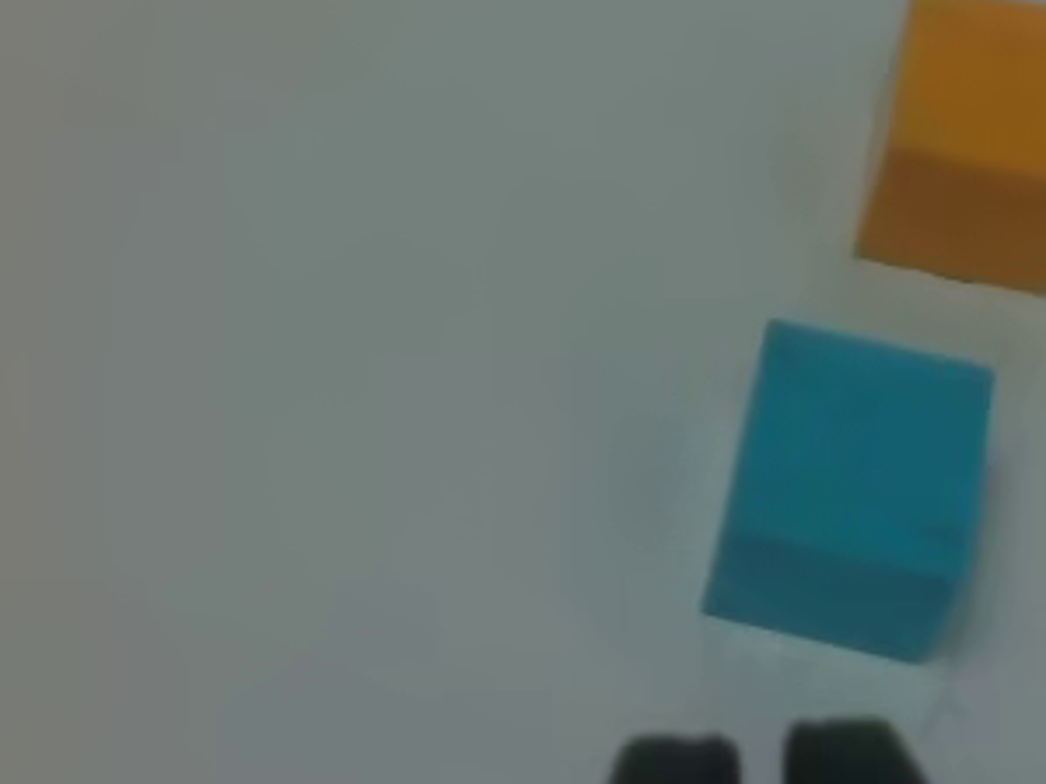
If the photo were rotated a quarter turn clockwise, would the orange cube @ <988, 134> end up nearer the bottom or top?
=> Bottom
Suppose the lens faces north horizontally: is the orange cube @ <988, 134> more to the west or east of the image centre?
=> East
In a top-to-bottom list of what's in the photo, would the orange cube @ <988, 134> be placed ahead of the blue cube @ <848, 474>?
=> Yes
